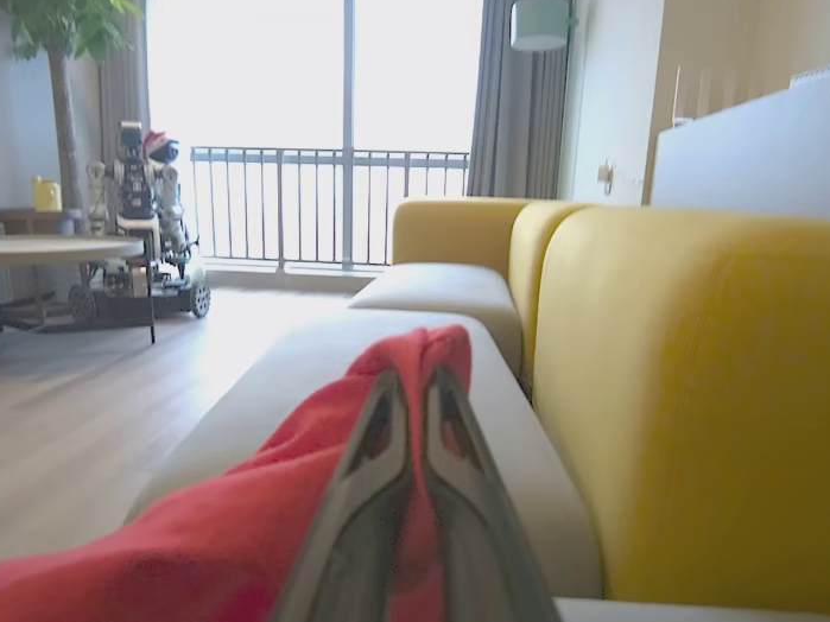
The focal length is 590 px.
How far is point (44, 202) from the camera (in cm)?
261.5
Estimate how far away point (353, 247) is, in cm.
355.6
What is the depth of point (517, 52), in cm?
315.9
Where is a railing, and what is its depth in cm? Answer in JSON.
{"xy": [284, 209], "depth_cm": 358.5}
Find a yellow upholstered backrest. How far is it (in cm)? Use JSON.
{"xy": [759, 357], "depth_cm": 50.8}
